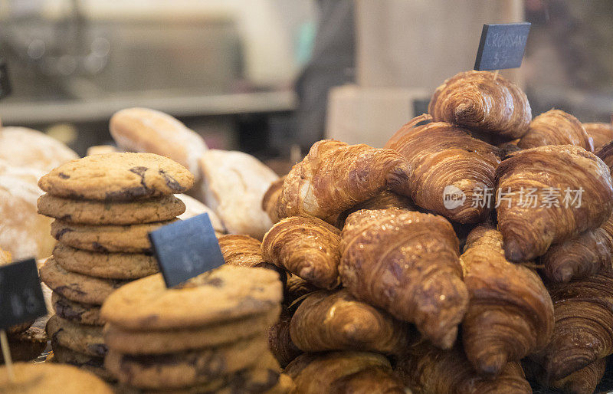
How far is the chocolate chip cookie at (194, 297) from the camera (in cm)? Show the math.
Edge pixels: (100, 312), (281, 286)
Physical span ≈ 10.5 cm
Span in pixels = √((281 - 100)² + (312 - 286)²) = 183 px
Focal length ≈ 720 px
Distance from the camera = focal length · physical span / span in pixels = 720 · 10.5 / 183 = 41.3 cm
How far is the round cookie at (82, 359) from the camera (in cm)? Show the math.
Edge pixels: (52, 356), (114, 379)
Physical span ≈ 4.6 cm
Span in pixels = √((114 - 52)² + (379 - 356)²) = 66 px
Distance from the camera = focal length · physical span / span in pixels = 720 · 4.6 / 66 = 50.2 cm
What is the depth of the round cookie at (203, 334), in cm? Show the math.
Edge pixels: (105, 339), (277, 320)
Physical span ≈ 9.7 cm
Span in pixels = √((277 - 105)² + (339 - 320)²) = 173 px
Distance from the camera = focal length · physical span / span in pixels = 720 · 9.7 / 173 = 40.4 cm
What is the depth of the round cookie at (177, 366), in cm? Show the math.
Edge pixels: (106, 365), (270, 350)
Physical span ≈ 9.3 cm
Span in pixels = √((270 - 106)² + (365 - 350)²) = 165 px
Distance from the camera = focal length · physical span / span in pixels = 720 · 9.3 / 165 = 40.6 cm
